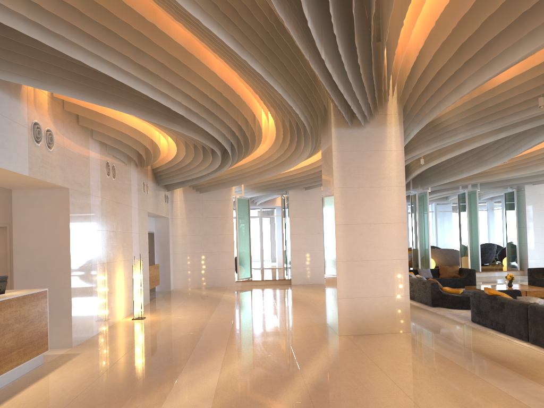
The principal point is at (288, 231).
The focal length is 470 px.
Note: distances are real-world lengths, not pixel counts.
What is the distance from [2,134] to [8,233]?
2.70 metres

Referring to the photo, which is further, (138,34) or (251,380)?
(251,380)

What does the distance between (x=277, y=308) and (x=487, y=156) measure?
692 cm

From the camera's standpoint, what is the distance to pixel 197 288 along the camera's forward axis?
17.4 meters

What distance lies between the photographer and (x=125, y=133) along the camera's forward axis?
9.22m

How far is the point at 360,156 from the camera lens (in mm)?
8047

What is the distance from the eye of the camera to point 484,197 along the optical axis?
79.8 ft

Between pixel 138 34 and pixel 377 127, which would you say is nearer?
pixel 138 34

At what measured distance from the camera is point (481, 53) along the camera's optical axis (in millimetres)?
5493

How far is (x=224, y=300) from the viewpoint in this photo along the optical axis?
1340 cm

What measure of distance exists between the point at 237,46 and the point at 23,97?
337 centimetres

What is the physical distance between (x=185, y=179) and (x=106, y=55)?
8.91m

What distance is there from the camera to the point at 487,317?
8078 mm

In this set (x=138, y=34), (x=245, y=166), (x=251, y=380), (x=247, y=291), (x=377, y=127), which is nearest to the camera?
(x=138, y=34)

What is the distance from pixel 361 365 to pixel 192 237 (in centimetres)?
1246

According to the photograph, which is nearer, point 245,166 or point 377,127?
point 377,127

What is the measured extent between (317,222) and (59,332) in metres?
11.3

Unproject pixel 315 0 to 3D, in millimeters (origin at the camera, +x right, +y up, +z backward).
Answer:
(260, 2220, -4539)

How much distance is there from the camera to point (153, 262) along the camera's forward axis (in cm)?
1659

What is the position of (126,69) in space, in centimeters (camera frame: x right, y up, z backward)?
(-181, 180, -526)

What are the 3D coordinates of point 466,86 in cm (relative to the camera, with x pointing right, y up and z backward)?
(235, 191, -620)

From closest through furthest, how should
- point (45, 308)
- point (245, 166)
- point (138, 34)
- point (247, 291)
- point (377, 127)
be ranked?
point (138, 34), point (45, 308), point (377, 127), point (245, 166), point (247, 291)

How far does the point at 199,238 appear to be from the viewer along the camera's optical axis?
57.6 ft
